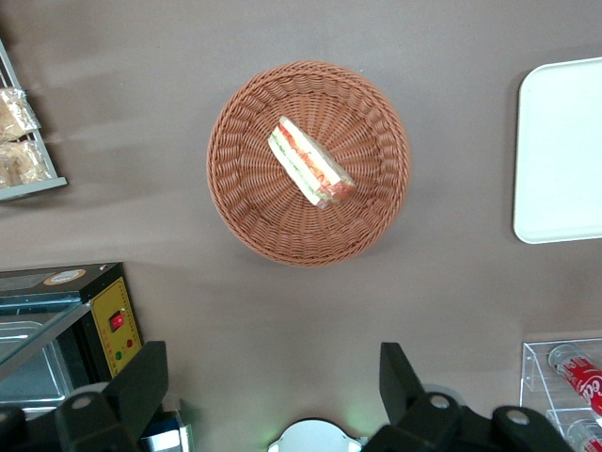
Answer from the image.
To be in line with the tightly ribbed weave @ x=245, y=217, the fingertips should slide 0.078 metres to the left.
In the wrist view, the vertical jog that puts the tool tip in line with the tightly ribbed weave is 0.005 metres up.
The along-axis distance from the fingertips to the tightly ribbed weave works out to 0.420 metres.
